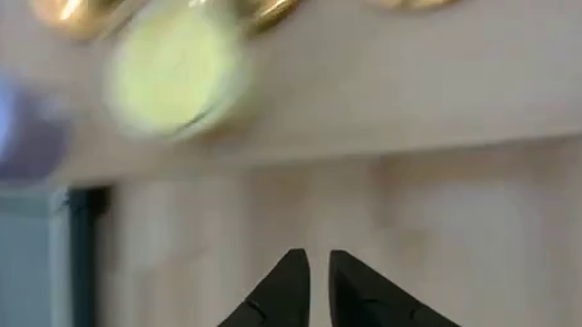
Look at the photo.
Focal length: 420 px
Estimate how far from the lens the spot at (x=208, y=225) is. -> 32.8 cm
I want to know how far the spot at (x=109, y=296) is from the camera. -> 33.9 cm
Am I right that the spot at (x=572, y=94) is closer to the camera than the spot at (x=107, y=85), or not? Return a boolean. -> true
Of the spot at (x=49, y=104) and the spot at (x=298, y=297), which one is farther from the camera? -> the spot at (x=49, y=104)
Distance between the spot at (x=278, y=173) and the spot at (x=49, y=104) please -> 17.1 cm
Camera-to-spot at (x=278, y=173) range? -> 32.1 cm
